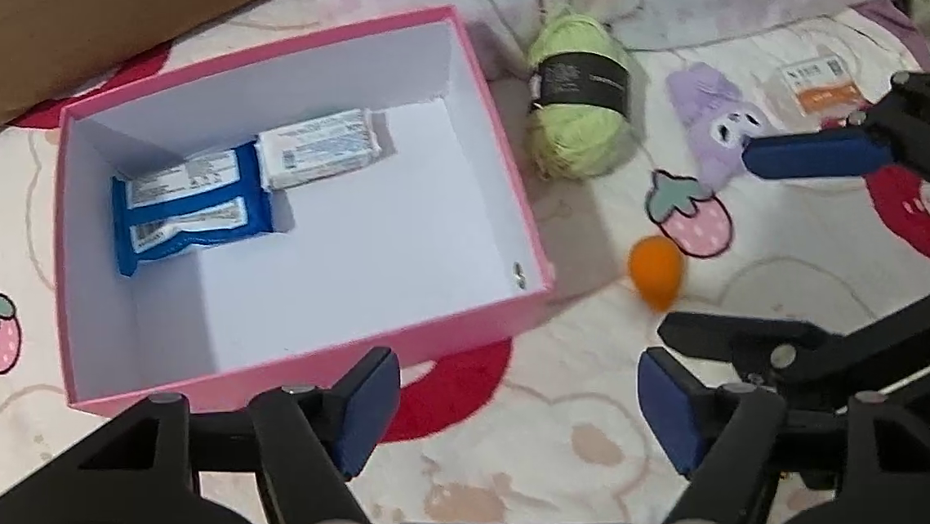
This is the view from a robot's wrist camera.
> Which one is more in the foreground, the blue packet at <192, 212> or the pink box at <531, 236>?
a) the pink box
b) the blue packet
a
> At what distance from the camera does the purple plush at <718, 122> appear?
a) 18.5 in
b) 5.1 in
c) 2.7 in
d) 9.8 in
a
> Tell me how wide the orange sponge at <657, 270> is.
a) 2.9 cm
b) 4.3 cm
b
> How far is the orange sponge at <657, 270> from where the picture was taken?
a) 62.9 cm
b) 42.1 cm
b
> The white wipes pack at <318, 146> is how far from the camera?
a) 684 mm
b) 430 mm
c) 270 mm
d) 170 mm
b
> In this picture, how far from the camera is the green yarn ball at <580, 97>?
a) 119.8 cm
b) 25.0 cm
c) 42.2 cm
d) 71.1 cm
c
